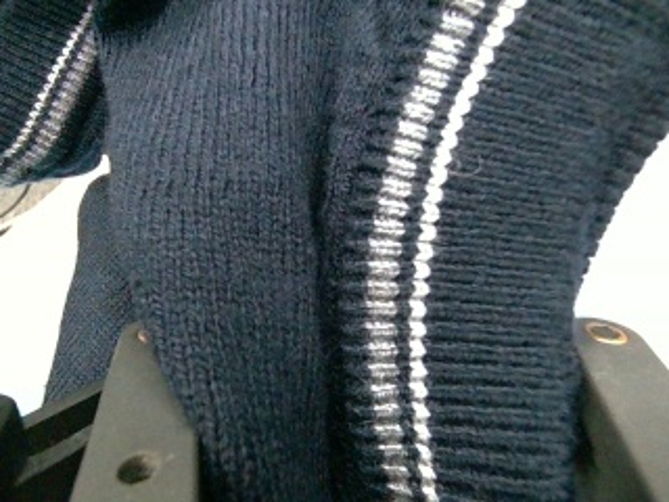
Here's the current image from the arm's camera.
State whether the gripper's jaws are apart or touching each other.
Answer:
Apart
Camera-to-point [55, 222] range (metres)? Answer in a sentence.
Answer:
The z-distance from the camera to point [55, 222] is 0.374 meters.
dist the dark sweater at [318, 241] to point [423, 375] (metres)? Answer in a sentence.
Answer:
The straight-line distance between the dark sweater at [318, 241] and point [423, 375] is 0.024 meters.
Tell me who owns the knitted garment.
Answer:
The photo doesn't show who owns it, so I can't tell.
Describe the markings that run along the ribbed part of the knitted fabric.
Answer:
Two light lines run side by side along it, one of them broader and more broken up than the other.
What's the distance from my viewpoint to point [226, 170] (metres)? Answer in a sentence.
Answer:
The camera sees point [226, 170] at a depth of 0.064 meters.
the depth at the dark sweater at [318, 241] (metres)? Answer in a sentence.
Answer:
The dark sweater at [318, 241] appears at a camera distance of 0.068 meters.
